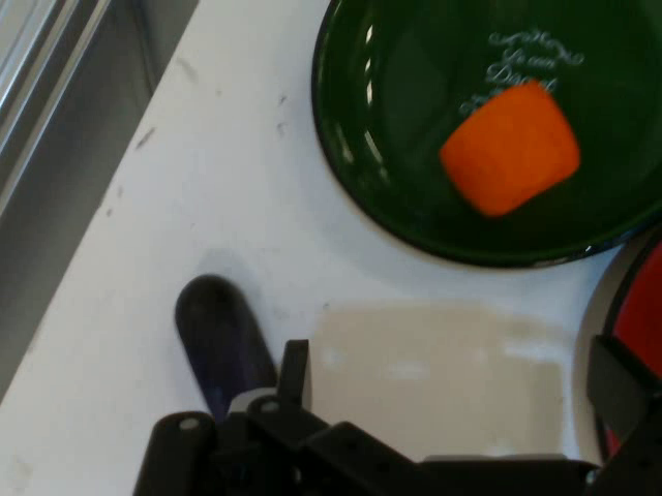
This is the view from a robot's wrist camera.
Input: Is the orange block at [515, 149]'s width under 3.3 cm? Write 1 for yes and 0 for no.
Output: 0
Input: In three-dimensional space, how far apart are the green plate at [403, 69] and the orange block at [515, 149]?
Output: 10.9 cm
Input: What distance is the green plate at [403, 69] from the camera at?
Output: 37.9 cm
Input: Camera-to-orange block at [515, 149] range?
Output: 30.0 cm
